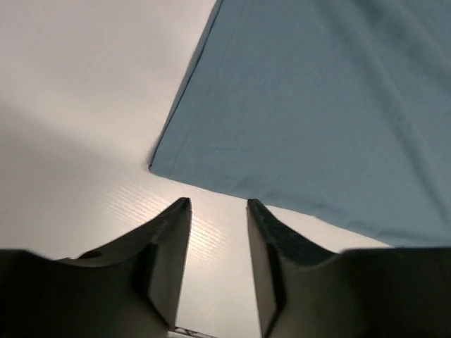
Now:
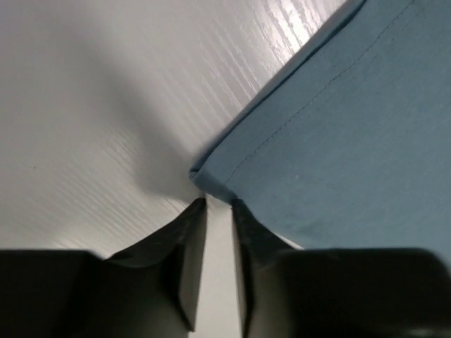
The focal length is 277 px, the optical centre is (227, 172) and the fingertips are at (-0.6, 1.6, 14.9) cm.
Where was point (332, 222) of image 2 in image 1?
[258, 175]
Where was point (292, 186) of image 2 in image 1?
[218, 158]
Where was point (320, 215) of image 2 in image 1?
[247, 172]
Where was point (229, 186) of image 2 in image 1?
[175, 169]
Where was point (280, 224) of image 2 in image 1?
[221, 186]
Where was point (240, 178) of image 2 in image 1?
[181, 162]
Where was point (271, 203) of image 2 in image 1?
[209, 173]
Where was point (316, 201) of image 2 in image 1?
[238, 163]
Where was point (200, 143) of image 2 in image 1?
[148, 148]
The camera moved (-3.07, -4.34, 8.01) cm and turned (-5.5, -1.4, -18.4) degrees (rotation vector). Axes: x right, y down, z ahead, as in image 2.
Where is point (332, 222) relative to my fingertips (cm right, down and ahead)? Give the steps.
Same point in image 1: (258, 175)
Lens distortion: small
With the camera's turn undone = (258, 175) rotated by (5.5, 1.4, 18.4) degrees = (267, 160)
Disparity in x = 267 - 332 = -65 px
Pixels from centre = 267 - 227 = 40 px
Depth = (focal length * move right - pixels from centre * move ahead) / disparity = (277 * (-3.07) - 40 * 8.01) / (-65) = (-850.39 - 320.4) / (-65) = -1170.79 / (-65) = 18.0 cm
Right of the camera = (x - centre x) * depth / focal length = (332 - 227) * 18.0 / 277 = 6.8 cm
Down from the camera = (y - centre y) * depth / focal length = (222 - 172) * 18.0 / 277 = 3.2 cm
Offset = (right, down, depth) - fingertips = (6.8, 3.2, 18.0) - (-0.6, 1.6, 14.9) = (7.4, 1.6, 3.1) cm
Between the fingers? no
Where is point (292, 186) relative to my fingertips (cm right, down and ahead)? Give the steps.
Same point in image 1: (218, 158)
Lens distortion: small
With the camera's turn undone = (218, 158) rotated by (5.5, 1.4, 18.4) degrees = (234, 131)
Disparity in x = 234 - 292 = -58 px
Pixels from centre = 234 - 227 = 7 px
Depth = (focal length * move right - pixels from centre * move ahead) / disparity = (277 * (-3.07) - 7 * 8.01) / (-58) = (-850.39 - 56.07) / (-58) = -906.46 / (-58) = 15.6 cm
Right of the camera = (x - centre x) * depth / focal length = (292 - 227) * 15.6 / 277 = 3.7 cm
Down from the camera = (y - centre y) * depth / focal length = (186 - 172) * 15.6 / 277 = 0.8 cm
Offset = (right, down, depth) - fingertips = (3.7, 0.8, 15.6) - (-0.6, 1.6, 14.9) = (4.3, -0.8, 0.7) cm
Between the fingers? maybe
